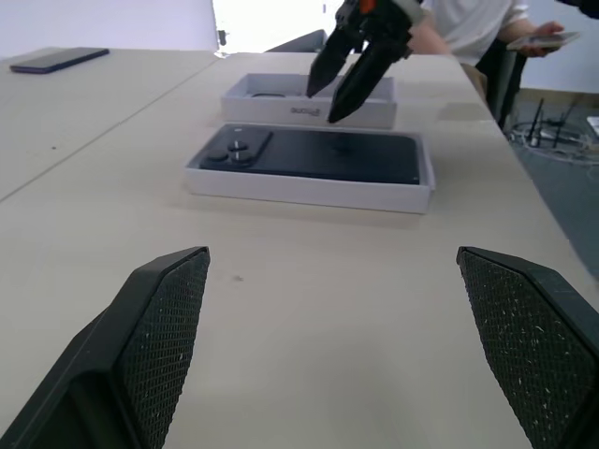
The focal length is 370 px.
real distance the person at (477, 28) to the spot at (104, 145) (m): 1.06
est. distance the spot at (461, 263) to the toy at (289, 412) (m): no toy visible
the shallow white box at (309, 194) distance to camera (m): 0.25
